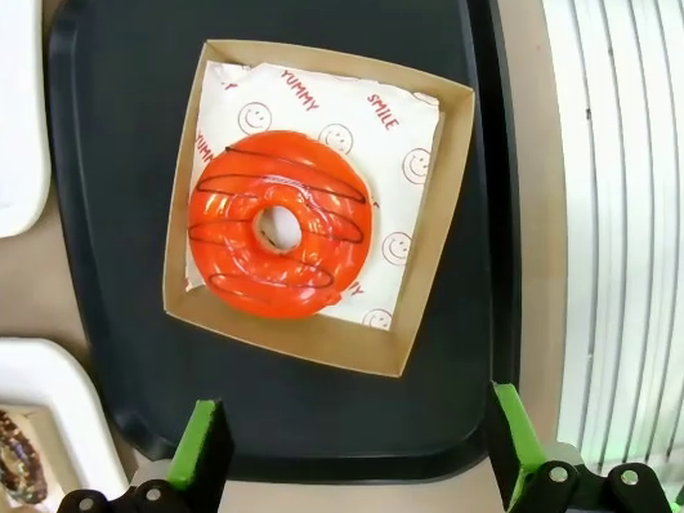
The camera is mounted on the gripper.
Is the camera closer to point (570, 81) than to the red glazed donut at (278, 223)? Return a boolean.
false
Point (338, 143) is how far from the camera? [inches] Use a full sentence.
Along the camera's viewing axis, point (338, 143) is 8.9 inches out.
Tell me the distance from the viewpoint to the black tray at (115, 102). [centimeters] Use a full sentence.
The black tray at (115, 102) has a depth from the camera of 25.0 centimeters.
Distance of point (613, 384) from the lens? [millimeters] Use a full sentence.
Point (613, 384) lies at roughly 370 millimeters from the camera.
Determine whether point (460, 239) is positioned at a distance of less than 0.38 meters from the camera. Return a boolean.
true
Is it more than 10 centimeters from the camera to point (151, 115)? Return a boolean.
true
